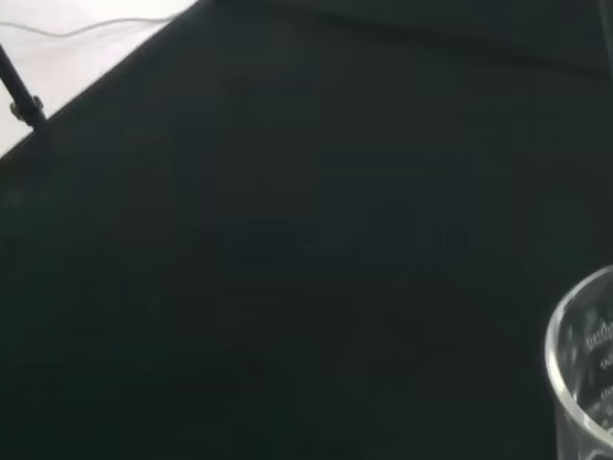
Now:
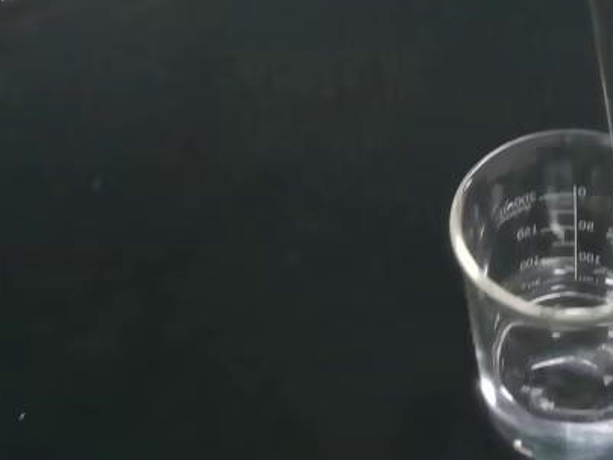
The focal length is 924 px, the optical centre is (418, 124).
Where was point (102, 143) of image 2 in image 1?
[161, 256]
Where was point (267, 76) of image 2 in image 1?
[323, 187]
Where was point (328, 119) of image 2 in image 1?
[386, 231]
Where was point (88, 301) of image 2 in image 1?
[152, 423]
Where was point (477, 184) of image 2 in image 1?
[568, 315]
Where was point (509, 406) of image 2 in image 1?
out of view
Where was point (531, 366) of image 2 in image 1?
out of view
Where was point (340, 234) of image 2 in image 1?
[405, 352]
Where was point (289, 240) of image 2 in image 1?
[353, 359]
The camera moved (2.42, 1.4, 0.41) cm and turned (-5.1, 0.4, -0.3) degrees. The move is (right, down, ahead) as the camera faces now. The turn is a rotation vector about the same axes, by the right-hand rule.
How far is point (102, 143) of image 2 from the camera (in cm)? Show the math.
Same point in image 1: (161, 256)
Lens distortion: small
Without the rotation = (161, 256) rotated by (5.1, -0.4, 0.3) degrees = (156, 172)
Shift in x = 156 - 102 = 54 px
Pixels from centre = 156 - 418 = -262 px
Depth = (focal length * move right - pixels from centre * move ahead) / shift = (924 * 2.42 - (-262) * 0.41) / 54 = (2236.08 - (-107.42)) / 54 = 2343.5 / 54 = 43.4 cm
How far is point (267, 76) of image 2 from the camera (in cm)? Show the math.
Same point in image 1: (323, 187)
Lens distortion: small
Without the rotation = (323, 187) rotated by (5.1, -0.4, 0.3) degrees = (317, 104)
Shift in x = 317 - 267 = 50 px
Pixels from centre = 317 - 418 = -101 px
Depth = (focal length * move right - pixels from centre * move ahead) / shift = (924 * 2.42 - (-101) * 0.41) / 50 = (2236.08 - (-41.41)) / 50 = 2277.49 / 50 = 45.5 cm
